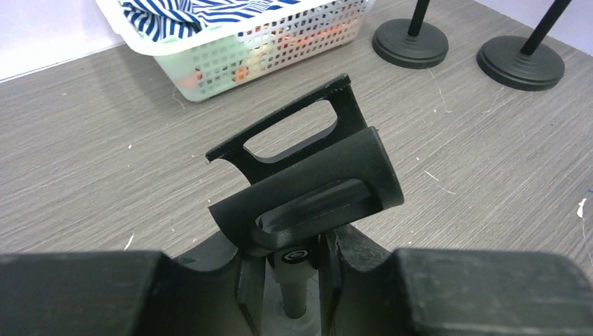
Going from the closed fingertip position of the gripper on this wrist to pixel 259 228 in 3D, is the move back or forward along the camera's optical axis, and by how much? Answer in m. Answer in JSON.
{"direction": "back", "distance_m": 0.061}

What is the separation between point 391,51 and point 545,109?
21.2cm

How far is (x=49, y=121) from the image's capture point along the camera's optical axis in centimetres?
36.5

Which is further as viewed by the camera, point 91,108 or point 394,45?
point 394,45

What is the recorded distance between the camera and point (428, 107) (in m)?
0.39

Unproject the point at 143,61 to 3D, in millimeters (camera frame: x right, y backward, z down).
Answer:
(-222, -434, -156)

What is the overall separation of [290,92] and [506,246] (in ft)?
0.97

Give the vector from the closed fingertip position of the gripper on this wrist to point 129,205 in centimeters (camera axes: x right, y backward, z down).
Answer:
(-16.4, -15.0, 1.8)

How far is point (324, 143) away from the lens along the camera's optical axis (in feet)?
0.32

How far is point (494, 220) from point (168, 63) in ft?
1.17

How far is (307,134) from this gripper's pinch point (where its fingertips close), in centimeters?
21.5

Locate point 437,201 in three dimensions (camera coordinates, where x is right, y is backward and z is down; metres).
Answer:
(0.143, -0.306, 0.032)

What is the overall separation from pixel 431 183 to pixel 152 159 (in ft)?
0.99

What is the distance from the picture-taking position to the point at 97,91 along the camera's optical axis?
1.305 feet

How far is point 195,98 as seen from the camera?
369 millimetres

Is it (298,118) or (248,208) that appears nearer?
(248,208)

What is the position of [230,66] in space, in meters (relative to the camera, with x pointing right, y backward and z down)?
(-0.077, -0.351, -0.121)

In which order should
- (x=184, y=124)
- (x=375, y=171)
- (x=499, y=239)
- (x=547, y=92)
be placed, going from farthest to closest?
(x=547, y=92) > (x=184, y=124) > (x=499, y=239) > (x=375, y=171)

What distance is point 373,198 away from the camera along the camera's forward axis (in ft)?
0.27

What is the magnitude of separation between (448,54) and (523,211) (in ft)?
0.87

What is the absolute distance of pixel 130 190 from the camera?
30.9 centimetres

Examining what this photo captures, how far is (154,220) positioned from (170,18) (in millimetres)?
217

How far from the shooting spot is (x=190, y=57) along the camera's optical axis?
0.31 m

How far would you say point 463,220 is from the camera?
0.29 metres

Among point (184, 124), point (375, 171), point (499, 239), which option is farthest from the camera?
point (184, 124)

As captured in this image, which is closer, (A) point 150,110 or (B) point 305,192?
(B) point 305,192

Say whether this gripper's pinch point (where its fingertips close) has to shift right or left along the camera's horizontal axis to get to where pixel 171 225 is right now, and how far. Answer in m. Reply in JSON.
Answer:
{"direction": "left", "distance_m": 0.116}
